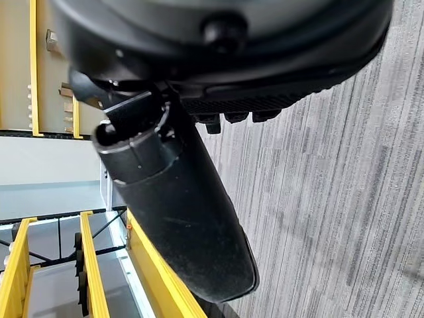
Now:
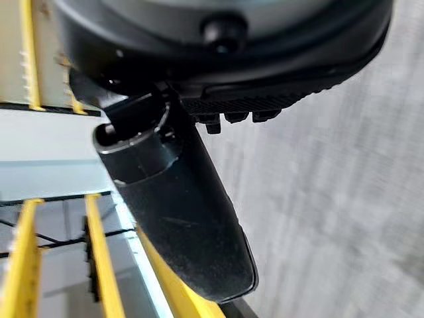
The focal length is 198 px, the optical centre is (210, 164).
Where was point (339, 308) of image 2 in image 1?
[302, 297]
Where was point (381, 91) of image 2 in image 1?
[313, 111]
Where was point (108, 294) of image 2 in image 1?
[97, 300]
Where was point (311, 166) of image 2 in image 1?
[272, 173]
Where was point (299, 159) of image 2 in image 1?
[263, 168]
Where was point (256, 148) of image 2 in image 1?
[231, 161]
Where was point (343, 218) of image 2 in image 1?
[297, 214]
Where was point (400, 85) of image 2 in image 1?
[325, 105]
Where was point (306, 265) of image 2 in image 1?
[274, 261]
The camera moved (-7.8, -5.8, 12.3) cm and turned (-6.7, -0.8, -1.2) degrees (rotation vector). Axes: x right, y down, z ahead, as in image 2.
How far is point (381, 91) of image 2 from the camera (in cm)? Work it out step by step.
In image 1: (313, 111)
Lens distortion: small
Corrected for the turn = (313, 111) rotated by (6.7, 0.8, 1.2) degrees = (322, 87)
Disparity in x = 322 - 381 = -59 px
Pixels from centre = 322 - 210 = 112 px
Depth = (focal length · move right - pixels from centre · move ahead) / disparity = (198 · (-7.8) - 112 · 12.3) / (-59) = (-1544.4 - 1377.6) / (-59) = -2922 / (-59) = 49.5 cm
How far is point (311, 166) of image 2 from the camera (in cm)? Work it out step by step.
In image 1: (272, 173)
Lens distortion: small
Corrected for the turn = (272, 173) rotated by (6.7, 0.8, 1.2) degrees = (275, 151)
Disparity in x = 275 - 311 = -36 px
Pixels from centre = 275 - 210 = 65 px
Depth = (focal length · move right - pixels from centre · move ahead) / disparity = (198 · (-7.8) - 65 · 12.3) / (-36) = (-1544.4 - 799.5) / (-36) = -2343.9 / (-36) = 65.1 cm
